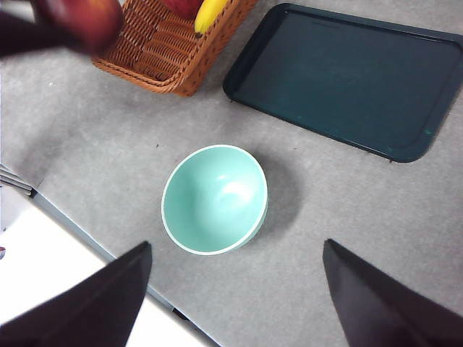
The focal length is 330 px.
### For alignment with the dark tray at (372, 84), how should the TCP move across and up or down in its own frame?
[A] left 16 cm / down 3 cm [B] right 16 cm / down 3 cm [C] left 16 cm / up 3 cm [D] right 16 cm / up 3 cm
D

### If the gripper were to line up with the bowl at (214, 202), would it shift left or right?
[A] left [B] right
A

### How much farther forward along the gripper's axis is the dark tray than the fingertips?
[A] 29 cm [B] 51 cm
A

### Would a 40 cm advance of the TCP along its approach vector fall short of the bowl?
[A] Yes [B] No
B

